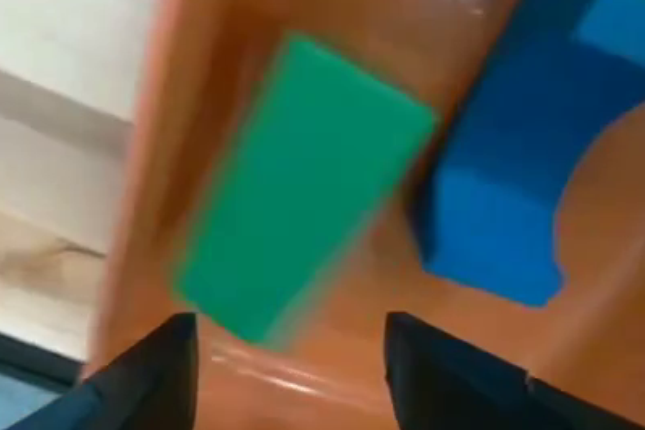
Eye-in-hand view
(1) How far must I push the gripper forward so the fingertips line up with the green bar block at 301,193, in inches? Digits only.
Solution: 0.4
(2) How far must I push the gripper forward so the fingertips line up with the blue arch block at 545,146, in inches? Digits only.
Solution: 0.6
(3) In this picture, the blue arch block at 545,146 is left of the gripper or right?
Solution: right
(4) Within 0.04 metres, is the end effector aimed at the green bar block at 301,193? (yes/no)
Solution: yes
